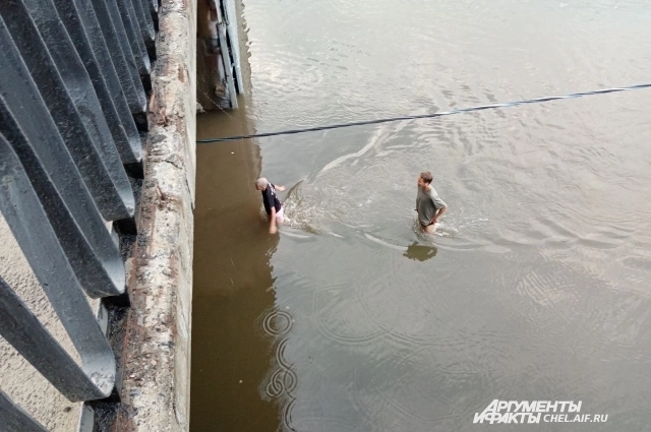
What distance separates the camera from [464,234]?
6.78m

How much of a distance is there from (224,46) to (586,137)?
5.95 m

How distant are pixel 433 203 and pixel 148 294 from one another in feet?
15.8

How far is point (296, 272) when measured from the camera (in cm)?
634

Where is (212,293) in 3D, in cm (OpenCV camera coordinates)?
(-136, 93, 616)

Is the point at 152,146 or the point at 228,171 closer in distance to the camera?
the point at 152,146

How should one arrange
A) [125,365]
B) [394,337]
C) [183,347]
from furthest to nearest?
[394,337], [183,347], [125,365]

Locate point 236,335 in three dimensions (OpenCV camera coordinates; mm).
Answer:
(-985, 1328, 5680)

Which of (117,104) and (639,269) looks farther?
(639,269)

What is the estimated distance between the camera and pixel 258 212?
718cm

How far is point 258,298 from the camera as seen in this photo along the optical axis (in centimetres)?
607

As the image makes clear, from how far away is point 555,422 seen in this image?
15.9ft

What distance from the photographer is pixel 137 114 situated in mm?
2465

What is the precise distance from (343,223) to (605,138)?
182 inches

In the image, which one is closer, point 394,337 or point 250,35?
point 394,337

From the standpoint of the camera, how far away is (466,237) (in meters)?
6.73

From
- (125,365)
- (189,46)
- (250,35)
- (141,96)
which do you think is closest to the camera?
(125,365)

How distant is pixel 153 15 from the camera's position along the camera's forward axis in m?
3.41

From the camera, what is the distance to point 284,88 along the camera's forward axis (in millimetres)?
9672

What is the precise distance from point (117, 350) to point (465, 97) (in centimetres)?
864

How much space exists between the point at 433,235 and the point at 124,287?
5.45 metres

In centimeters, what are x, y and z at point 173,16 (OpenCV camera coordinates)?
(-111, -146, 375)

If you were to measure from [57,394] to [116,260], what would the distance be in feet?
1.99
